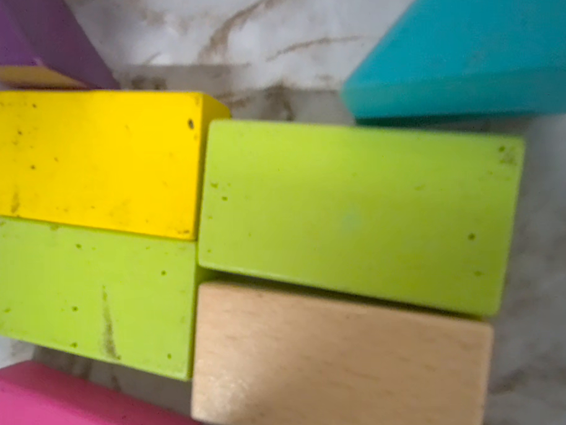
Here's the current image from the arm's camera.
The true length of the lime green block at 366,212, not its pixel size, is 0.06 m.
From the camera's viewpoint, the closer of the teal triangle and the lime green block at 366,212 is the teal triangle.
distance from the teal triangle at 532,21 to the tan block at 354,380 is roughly 0.06 m
